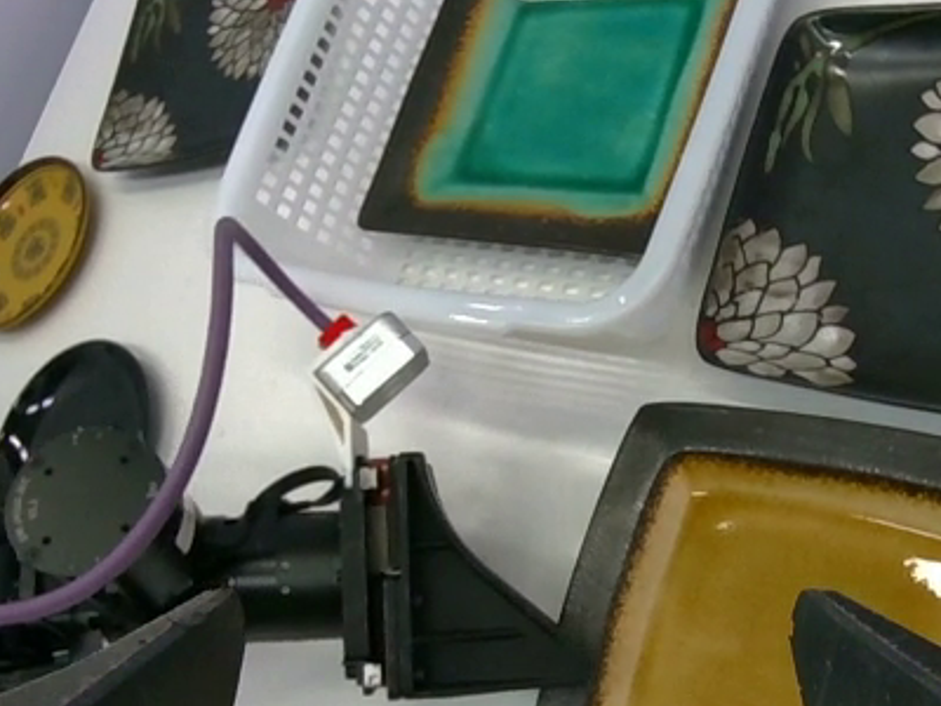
To back away from the plastic bin at (325,135), should the gripper move toward the right or left side of the image? Answer: Right.
Mirror this picture across its vertical midline: is the plastic bin at (325,135) now right or left of centre? Answer: Right.
